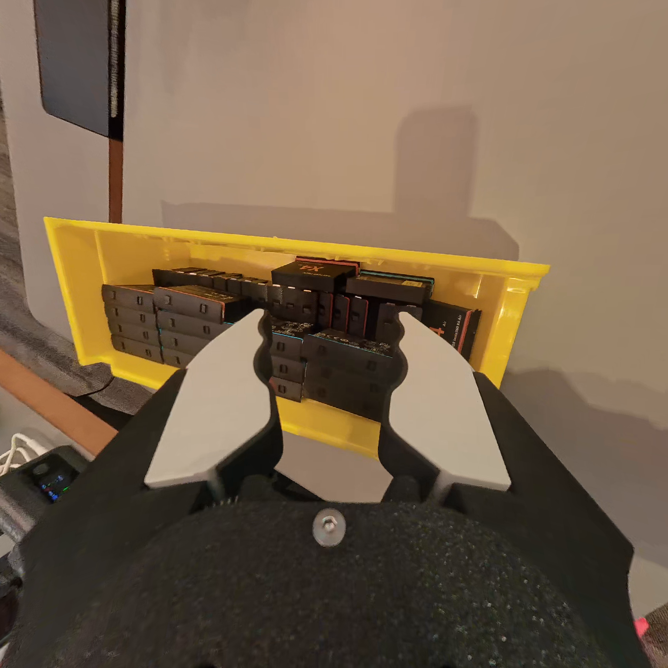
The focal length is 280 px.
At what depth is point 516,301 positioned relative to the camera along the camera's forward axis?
14.9 cm

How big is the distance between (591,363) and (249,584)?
9.35 inches

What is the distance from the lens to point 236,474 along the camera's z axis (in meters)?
0.07

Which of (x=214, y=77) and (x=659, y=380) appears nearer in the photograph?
(x=659, y=380)

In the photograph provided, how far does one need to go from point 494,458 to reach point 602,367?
0.19 meters

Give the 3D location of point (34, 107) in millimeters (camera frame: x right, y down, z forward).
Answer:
(-311, -235, 291)

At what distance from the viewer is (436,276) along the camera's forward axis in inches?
8.06

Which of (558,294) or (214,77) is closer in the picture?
(558,294)

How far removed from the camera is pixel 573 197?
167 mm

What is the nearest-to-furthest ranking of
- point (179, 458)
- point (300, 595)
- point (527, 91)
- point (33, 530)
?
1. point (300, 595)
2. point (179, 458)
3. point (527, 91)
4. point (33, 530)

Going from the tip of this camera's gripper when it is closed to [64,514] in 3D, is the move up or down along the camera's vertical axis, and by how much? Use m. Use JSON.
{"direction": "down", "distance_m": 0.044}

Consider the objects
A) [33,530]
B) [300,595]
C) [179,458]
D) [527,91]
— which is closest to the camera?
[300,595]

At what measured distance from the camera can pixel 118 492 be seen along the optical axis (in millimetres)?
57

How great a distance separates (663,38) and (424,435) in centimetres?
23.1

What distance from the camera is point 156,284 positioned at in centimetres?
24.9

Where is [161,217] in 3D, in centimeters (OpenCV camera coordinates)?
(-17.0, -11.5, 27.7)

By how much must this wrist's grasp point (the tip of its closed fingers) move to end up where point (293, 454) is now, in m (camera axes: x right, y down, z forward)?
(-0.043, 0.141, 0.163)

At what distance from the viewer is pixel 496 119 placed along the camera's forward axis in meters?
0.17

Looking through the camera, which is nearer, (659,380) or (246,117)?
(659,380)

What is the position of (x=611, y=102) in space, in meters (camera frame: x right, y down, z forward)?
(0.149, -0.125, 0.151)

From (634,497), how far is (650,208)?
0.653ft

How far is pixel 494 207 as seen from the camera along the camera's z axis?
0.598ft

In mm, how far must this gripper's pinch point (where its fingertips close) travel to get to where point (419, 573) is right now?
111

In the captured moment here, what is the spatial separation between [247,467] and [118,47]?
14.70 inches

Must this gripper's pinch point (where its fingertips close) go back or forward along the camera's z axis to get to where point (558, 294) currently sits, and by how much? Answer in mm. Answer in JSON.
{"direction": "forward", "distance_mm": 41}

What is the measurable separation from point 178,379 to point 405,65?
22.4cm

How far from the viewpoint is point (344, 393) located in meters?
0.17
